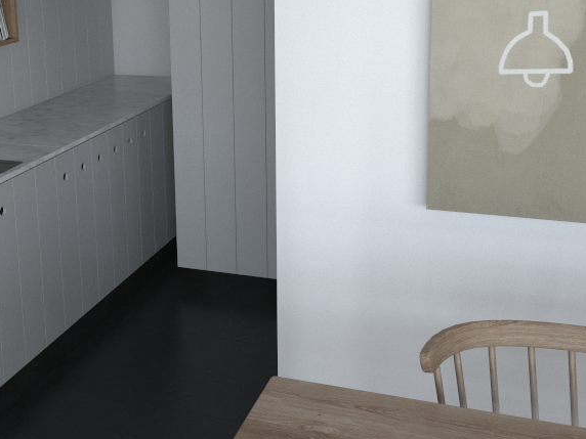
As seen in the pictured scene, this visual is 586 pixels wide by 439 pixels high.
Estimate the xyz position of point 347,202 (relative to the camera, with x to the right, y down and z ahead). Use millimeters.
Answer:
(164, -55, 2815)

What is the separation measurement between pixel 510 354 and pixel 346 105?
2.87ft

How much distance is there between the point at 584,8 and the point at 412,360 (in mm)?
1170

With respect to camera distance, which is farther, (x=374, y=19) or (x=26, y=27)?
(x=26, y=27)

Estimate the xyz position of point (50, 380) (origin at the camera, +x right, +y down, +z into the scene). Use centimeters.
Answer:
(-96, 64, 361)

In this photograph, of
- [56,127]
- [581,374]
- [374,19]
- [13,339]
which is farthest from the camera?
[56,127]

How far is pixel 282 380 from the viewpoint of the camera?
72.5 inches

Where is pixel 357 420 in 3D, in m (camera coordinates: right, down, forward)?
(0.11, 0.36, 1.71)

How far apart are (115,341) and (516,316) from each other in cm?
183

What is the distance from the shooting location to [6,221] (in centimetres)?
322

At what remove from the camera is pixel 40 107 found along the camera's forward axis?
429cm

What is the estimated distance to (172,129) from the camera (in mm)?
4647

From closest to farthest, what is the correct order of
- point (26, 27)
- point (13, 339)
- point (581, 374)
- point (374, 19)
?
point (374, 19) < point (581, 374) < point (13, 339) < point (26, 27)

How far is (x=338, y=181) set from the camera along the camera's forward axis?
2.80m

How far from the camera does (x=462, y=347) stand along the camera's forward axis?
1.95 m

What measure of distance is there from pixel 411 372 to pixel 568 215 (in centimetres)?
71

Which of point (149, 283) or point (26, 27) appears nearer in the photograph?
point (26, 27)

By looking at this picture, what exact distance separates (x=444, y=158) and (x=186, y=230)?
1.99 meters

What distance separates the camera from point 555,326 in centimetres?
196

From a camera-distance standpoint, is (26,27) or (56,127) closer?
(56,127)

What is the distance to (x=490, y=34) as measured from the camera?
8.16ft

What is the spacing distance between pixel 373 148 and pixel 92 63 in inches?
104

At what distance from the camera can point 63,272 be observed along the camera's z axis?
12.1 feet
